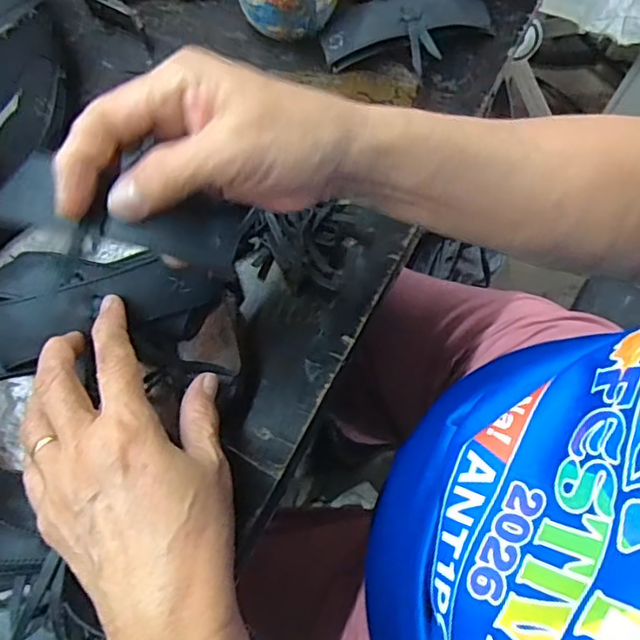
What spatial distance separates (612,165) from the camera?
29.5 cm

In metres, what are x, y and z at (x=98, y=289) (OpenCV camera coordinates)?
(-0.121, -0.017, 0.315)

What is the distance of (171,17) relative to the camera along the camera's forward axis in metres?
0.45

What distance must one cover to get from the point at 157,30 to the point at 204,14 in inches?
1.53

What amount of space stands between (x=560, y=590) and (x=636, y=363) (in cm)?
9.0

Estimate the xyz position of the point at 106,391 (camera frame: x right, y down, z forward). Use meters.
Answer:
(-0.099, 0.033, 0.267)

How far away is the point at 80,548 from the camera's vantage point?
0.792 feet

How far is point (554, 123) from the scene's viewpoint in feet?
1.01

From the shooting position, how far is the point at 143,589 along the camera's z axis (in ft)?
0.74

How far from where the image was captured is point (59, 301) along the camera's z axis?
312mm

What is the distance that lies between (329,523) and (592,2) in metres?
0.84

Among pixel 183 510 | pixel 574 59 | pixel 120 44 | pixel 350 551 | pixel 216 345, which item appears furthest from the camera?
pixel 574 59

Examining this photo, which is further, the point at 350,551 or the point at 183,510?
the point at 350,551

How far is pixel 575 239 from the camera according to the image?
1.020ft

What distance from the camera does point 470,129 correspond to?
0.935ft

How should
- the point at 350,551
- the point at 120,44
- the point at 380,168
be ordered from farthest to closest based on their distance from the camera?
the point at 350,551, the point at 120,44, the point at 380,168

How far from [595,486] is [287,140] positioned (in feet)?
0.59

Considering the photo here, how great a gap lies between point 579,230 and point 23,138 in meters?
0.34

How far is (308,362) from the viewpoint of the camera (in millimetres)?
356

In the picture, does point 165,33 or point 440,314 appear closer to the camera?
point 165,33

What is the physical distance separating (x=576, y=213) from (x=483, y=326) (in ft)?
0.72

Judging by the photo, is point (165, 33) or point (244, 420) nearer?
point (244, 420)

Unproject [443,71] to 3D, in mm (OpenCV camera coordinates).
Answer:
(93, -186, 437)
